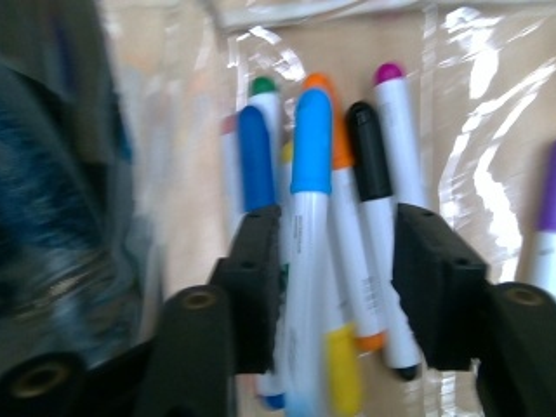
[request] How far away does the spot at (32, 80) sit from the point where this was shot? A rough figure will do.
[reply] 27 cm
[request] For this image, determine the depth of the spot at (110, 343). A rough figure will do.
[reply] 24 cm
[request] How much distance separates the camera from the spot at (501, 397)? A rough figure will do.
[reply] 6 cm
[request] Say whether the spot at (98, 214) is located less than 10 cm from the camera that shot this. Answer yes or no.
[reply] no
